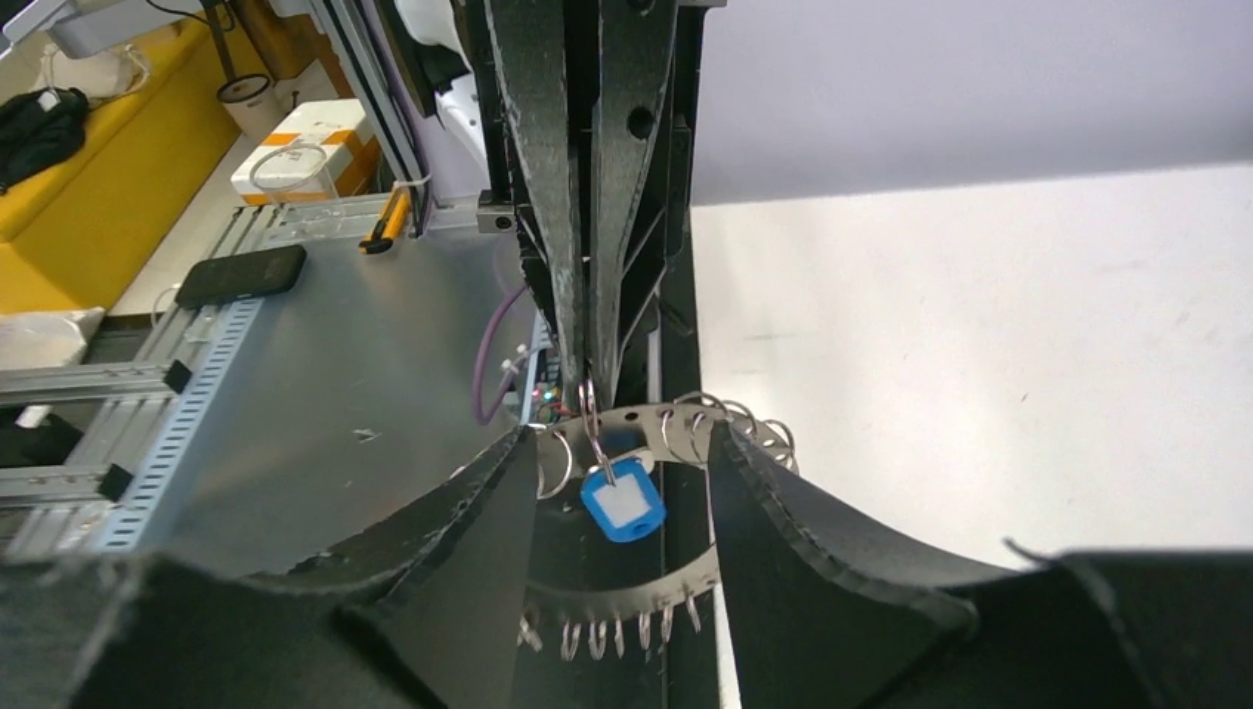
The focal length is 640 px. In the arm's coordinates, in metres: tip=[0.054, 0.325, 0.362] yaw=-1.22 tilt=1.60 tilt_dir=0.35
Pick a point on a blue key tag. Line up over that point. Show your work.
Blue key tag: pixel (624, 502)
Spot straight below the gripper: (641, 528)
Offset right in the image ≈ -0.005 m
Offset up in the image ≈ 0.006 m
Image right, in the arm's axes = (cos(yaw), sin(yaw)) = (cos(-1.22), sin(-1.22)) = (0.344, -0.939)
Image up, in the arm's axes = (-sin(yaw), cos(yaw)) = (0.939, 0.344)
Move = offset right × image right + offset up × image up = -0.005 × (0.344, -0.939) + 0.006 × (0.939, 0.344) = (0.004, 0.007) m
Goal = tip + move = (0.054, 0.325) + (0.004, 0.007) = (0.058, 0.332) m
Length of the move = √(0.004² + 0.007²) = 0.008 m
Already lined up (within 0.02 m)? 0.008 < 0.02, so yes
